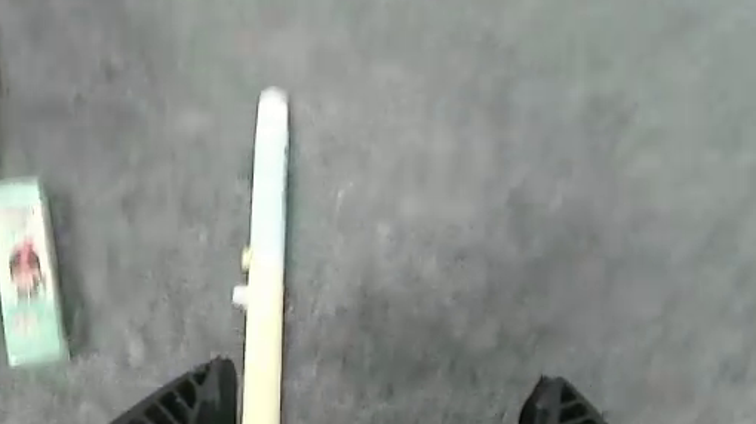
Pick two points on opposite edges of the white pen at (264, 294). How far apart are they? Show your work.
Real size ~ 1.8 cm
Edge pixels: (233, 294), (283, 295)
Size in pixels = sqrt((283 - 233)**2 + (295 - 294)**2) = 50 px
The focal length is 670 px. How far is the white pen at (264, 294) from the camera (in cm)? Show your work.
Depth = focal length * real size / size in pixels = 670 * 1.8 / 50 = 24.1 cm
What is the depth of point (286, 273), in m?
0.243
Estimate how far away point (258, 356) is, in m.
0.227
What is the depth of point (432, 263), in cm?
25.0
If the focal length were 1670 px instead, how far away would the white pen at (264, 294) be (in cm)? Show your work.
Depth = focal length * real size / size in pixels = 1670 * 1.8 / 50 = 60.1 cm
